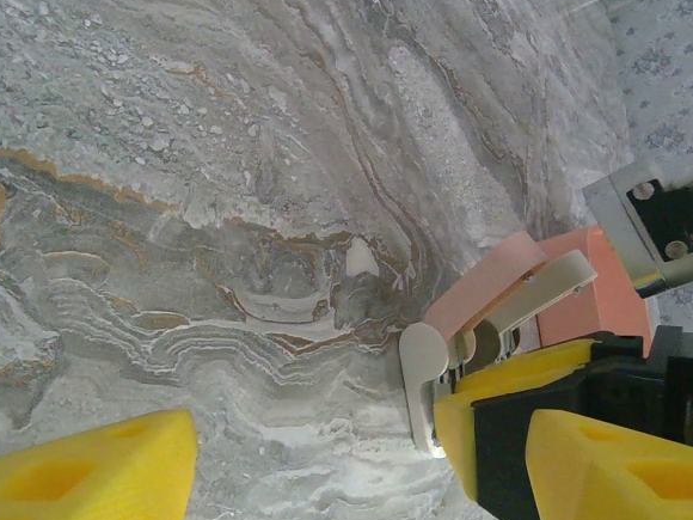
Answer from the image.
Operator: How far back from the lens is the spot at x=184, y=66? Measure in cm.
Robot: The camera is separated from the spot at x=184, y=66 by 16.0 cm.
